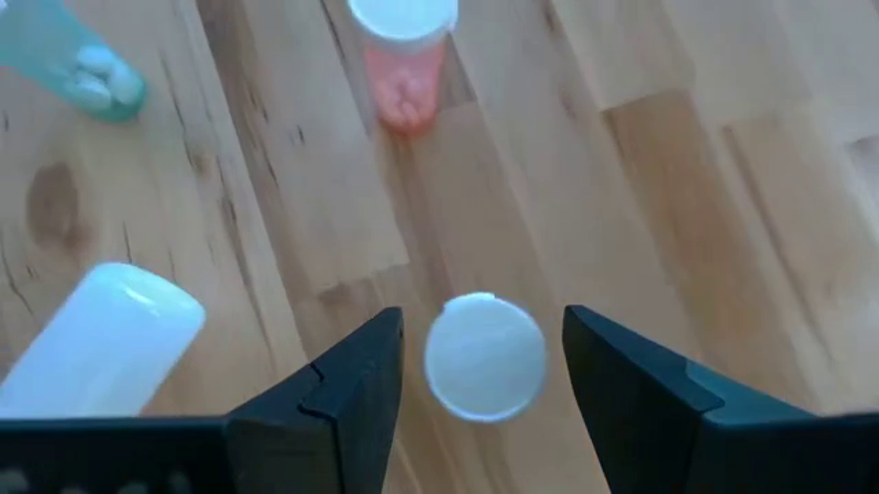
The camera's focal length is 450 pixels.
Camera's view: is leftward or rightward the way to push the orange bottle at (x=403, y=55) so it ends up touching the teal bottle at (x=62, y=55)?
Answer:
leftward
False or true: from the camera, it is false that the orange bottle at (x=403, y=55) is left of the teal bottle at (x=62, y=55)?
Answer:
true
